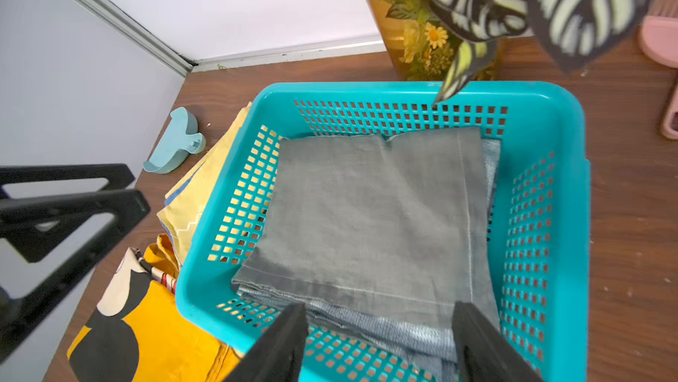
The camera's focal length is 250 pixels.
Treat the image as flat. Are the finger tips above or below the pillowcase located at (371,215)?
The finger tips appear below the pillowcase located at (371,215) in the image.
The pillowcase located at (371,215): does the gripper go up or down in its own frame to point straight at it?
Move the gripper down.
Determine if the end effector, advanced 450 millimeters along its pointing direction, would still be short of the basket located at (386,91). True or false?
False.
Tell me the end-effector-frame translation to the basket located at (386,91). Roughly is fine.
The gripper should go 2 centimeters to the right, 5 centimeters up and 20 centimeters forward.
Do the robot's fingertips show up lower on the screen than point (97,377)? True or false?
False.
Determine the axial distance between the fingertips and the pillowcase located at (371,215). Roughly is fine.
That'd be 16 centimeters.
